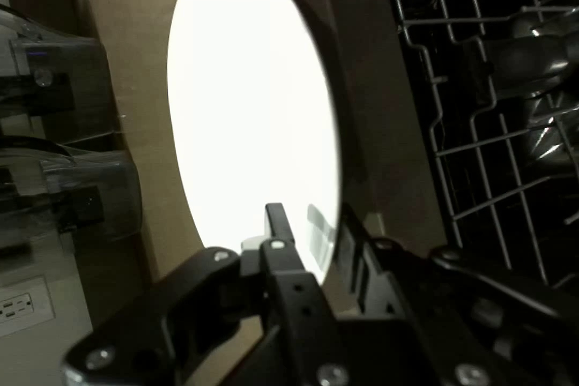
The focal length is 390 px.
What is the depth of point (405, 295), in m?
0.095
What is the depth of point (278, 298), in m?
0.094
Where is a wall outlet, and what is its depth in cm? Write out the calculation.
Pixel: (8, 311)
Edge pixels: (1, 287), (15, 332)
Apparent span = √((15 - 1)² + (332 - 287)²) = 47 px
Real span ≈ 7.9 cm
Depth = focal length · real span / apparent span = 390 · 7.9 / 47 = 65.6 cm
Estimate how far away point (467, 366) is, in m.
0.070
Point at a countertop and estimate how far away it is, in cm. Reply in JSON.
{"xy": [139, 97], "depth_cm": 48.8}
